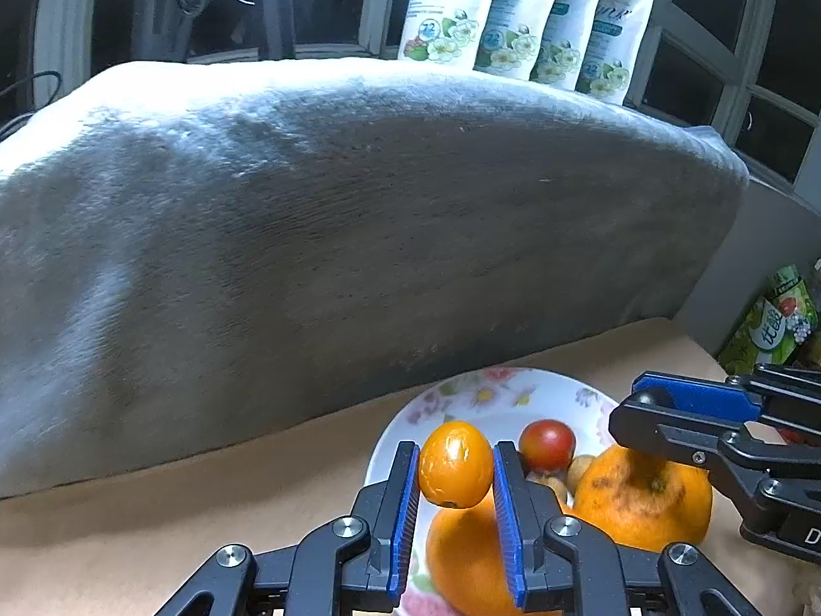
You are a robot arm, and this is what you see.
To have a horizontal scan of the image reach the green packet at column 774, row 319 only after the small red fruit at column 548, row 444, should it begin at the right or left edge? left
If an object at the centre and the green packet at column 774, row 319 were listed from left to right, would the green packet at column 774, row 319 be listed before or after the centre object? after
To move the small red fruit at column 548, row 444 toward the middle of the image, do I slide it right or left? left
